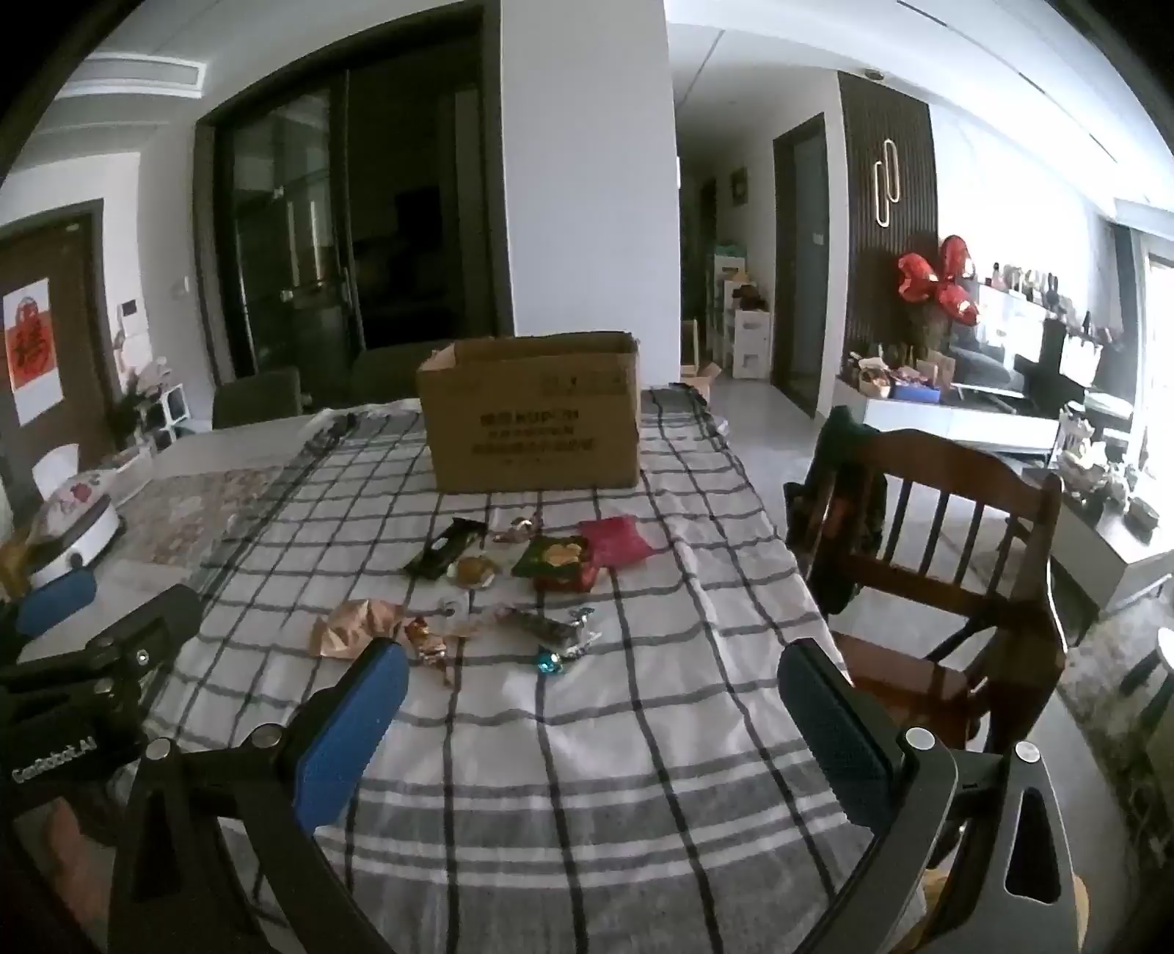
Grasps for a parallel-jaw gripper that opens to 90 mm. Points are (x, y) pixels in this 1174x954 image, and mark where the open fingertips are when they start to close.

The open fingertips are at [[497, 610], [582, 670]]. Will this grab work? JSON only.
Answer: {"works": true}

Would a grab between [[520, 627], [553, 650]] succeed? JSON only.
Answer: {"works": false, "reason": "too_narrow"}

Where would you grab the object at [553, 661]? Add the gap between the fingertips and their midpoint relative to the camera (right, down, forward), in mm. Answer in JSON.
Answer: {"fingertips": [[543, 694], [550, 608]], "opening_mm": 78, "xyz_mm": [-32, 97, 296]}

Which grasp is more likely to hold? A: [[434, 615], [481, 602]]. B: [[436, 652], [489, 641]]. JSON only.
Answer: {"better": "A", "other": "slips"}

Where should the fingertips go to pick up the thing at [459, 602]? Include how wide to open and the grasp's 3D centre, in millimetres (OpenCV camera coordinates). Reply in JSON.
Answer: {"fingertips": [[433, 620], [484, 605]], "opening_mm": 43, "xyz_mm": [-105, 84, 335]}

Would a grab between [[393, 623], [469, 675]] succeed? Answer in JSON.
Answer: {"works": false, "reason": "blocked"}

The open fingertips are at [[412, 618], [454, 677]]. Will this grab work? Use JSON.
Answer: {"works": true}

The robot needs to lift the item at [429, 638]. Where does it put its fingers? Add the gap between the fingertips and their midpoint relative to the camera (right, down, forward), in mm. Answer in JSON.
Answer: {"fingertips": [[406, 666], [455, 639]], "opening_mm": 42, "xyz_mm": [-116, 105, 296]}

